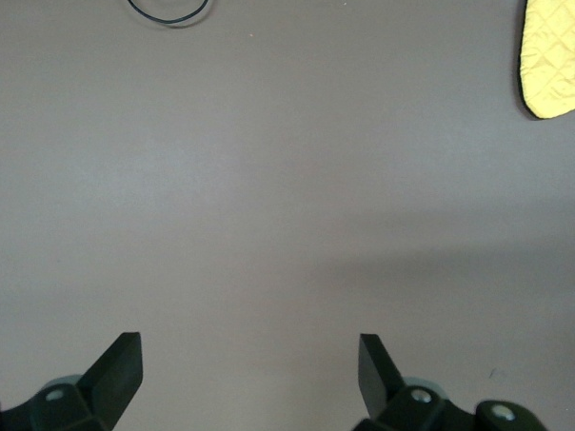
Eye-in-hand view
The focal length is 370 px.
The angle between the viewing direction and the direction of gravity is 4 deg.
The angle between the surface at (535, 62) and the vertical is 88 deg.
